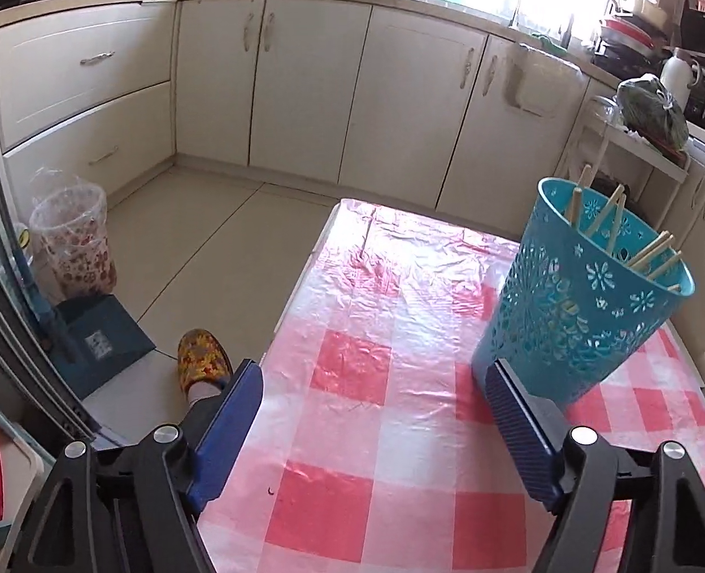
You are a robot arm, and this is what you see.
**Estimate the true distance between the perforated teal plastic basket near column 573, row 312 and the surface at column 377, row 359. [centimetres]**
15 cm

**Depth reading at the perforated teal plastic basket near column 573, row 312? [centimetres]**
17 cm

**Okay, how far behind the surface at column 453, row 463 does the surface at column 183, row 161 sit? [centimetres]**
110 cm

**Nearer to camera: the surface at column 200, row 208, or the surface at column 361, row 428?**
the surface at column 361, row 428

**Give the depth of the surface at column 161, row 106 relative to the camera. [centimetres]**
108 cm

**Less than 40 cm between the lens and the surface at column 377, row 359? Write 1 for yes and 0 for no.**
1

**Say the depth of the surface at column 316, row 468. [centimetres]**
19 cm

